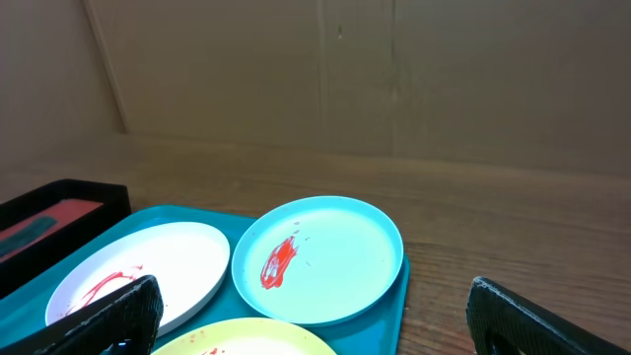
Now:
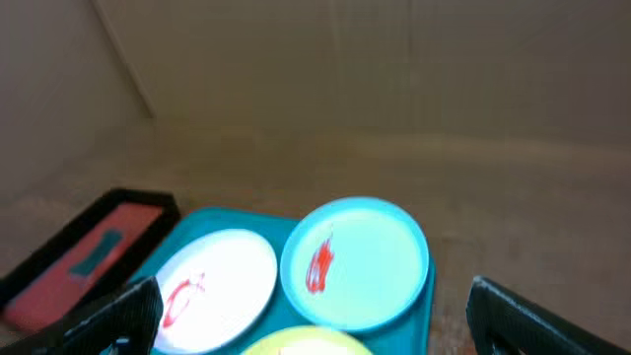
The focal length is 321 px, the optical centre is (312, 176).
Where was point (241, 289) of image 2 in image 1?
[182, 282]
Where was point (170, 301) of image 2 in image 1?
[94, 291]
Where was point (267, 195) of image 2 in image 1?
[231, 198]
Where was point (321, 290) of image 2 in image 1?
[278, 284]
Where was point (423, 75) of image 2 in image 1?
[402, 95]
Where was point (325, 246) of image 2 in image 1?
[288, 242]
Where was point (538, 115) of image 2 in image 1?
[512, 140]
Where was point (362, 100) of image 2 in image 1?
[341, 119]
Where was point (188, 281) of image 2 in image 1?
[121, 273]
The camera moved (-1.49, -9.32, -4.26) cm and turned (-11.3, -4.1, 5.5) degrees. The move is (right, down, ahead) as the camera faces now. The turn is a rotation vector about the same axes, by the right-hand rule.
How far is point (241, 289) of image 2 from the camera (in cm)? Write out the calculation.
Match in image 1: (182, 282)
Lens distortion: small
Corrected for the turn = (182, 282) rotated by (11.3, 4.1, -5.5) degrees = (220, 224)
Parallax in y = 224 − 289 = -65 px
Pixels from centre = 224 − 176 = 48 px
Depth = (focal length × move down − pixels from centre × move ahead) / parallax = (321 × (-9.32) − 48 × (-4.26)) / (-65) = (-2991.72 − (-204.48)) / (-65) = -2787.24 / (-65) = 42.9 cm
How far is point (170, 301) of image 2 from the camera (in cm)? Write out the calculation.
Match in image 1: (94, 291)
Lens distortion: small
Corrected for the turn = (94, 291) rotated by (11.3, 4.1, -5.5) degrees = (144, 237)
Parallax in y = 237 − 301 = -64 px
Pixels from centre = 237 − 176 = 61 px
Depth = (focal length × move down − pixels from centre × move ahead) / parallax = (321 × (-9.32) − 61 × (-4.26)) / (-64) = (-2991.72 − (-259.86)) / (-64) = -2731.86 / (-64) = 42.7 cm
